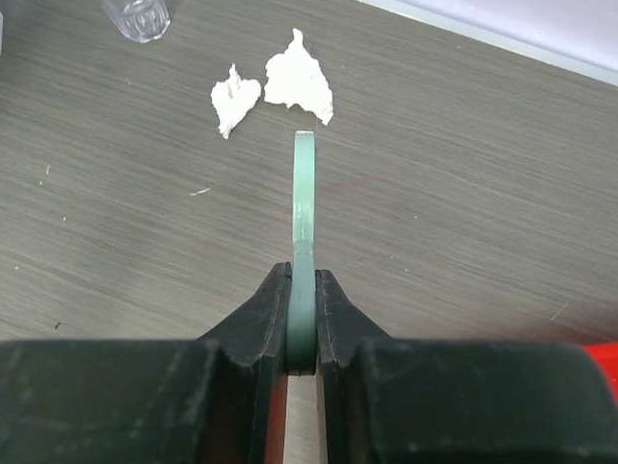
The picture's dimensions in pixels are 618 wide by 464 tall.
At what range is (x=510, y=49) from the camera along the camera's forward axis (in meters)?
0.515

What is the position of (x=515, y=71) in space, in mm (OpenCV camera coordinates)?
(269, -209, 507)

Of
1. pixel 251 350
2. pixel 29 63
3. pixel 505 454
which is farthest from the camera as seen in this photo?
pixel 29 63

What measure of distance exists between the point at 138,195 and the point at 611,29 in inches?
24.11

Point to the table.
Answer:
[469, 218]

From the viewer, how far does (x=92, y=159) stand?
1.540 ft

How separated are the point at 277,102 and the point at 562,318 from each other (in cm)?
41.2

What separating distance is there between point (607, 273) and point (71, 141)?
2.144ft

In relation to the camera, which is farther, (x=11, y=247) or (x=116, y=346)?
(x=11, y=247)

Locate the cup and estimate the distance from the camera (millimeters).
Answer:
(138, 7), 458 millimeters

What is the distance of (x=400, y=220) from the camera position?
459mm

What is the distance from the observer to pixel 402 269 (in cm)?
44.6

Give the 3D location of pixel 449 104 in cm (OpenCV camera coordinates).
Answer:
(17.8, -16.2, 49.4)

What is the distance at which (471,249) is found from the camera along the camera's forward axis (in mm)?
452

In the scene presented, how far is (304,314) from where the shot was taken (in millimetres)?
105

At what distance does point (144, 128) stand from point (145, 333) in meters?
0.244

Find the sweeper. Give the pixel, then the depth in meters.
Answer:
(304, 208), 0.129 meters

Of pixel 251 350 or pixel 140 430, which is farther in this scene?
pixel 251 350

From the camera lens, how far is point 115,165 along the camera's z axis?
0.468 metres

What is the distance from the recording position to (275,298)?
0.107m
